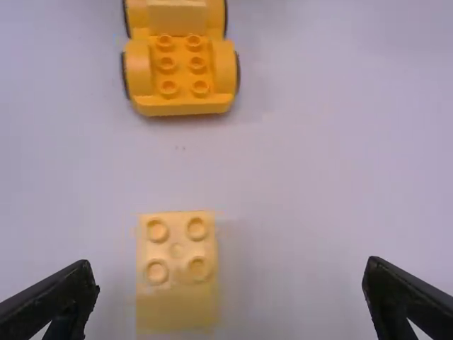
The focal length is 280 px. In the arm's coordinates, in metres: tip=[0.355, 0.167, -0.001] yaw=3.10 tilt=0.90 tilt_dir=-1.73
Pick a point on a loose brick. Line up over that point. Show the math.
Loose brick: pixel (176, 269)
Going straight down, the gripper lands at: (223, 278)
Error right in the image ~ -0.018 m
Error up in the image ~ 0.003 m
Image right, in the arm's axes = (cos(yaw), sin(yaw)) = (cos(3.10), sin(3.10)) = (-0.999, 0.042)
Image up, in the arm's axes = (-sin(yaw), cos(yaw)) = (-0.042, -0.999)
Move = error right * image right + error up * image up = -0.018 * (-0.999, 0.042) + 0.003 * (-0.042, -0.999) = (0.018, -0.004) m
Goal = tip + move = (0.355, 0.167) + (0.018, -0.004) = (0.373, 0.163) m
Length of the move = sqrt(0.018**2 + (-0.004)**2) = 0.018 m
Lined up before moving (within 0.02 m)? 0.018 < 0.02, so yes
